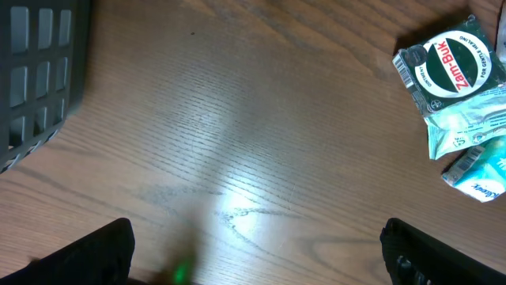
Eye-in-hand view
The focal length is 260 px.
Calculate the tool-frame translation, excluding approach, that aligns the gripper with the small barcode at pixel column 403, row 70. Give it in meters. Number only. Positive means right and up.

+0.135, +0.030

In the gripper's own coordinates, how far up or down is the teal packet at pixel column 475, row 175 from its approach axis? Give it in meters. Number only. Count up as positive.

-0.071

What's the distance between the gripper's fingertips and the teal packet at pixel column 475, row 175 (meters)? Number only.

0.278

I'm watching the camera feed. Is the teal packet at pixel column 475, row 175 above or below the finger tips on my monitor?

above

